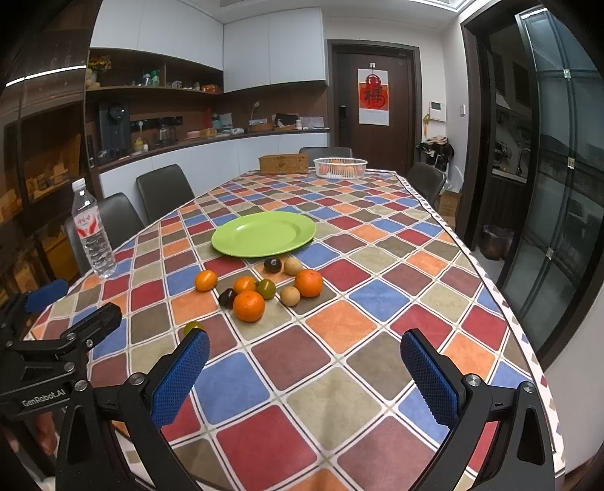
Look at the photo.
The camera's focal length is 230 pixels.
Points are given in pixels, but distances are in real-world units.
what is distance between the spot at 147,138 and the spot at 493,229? 3129 millimetres
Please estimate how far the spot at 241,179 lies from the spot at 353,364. 1101 millimetres
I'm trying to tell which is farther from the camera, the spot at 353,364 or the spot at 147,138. the spot at 147,138
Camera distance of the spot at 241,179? 1117 millimetres
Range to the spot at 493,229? 1668 millimetres
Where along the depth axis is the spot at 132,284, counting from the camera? 351 millimetres
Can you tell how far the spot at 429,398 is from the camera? 72 millimetres
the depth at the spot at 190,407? 176 millimetres
